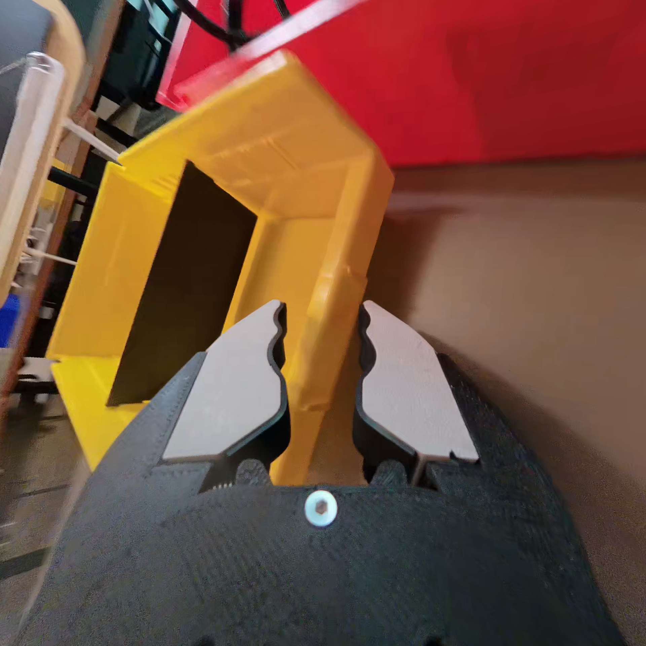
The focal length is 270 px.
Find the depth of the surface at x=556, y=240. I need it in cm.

12.9 cm.

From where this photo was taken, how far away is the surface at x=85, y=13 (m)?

1.600 m.

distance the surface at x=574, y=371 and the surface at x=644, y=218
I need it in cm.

6.9 cm.

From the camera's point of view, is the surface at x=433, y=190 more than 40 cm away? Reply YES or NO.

NO.

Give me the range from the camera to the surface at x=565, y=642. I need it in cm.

3.6 cm.

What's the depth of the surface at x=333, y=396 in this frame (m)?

0.186 m.

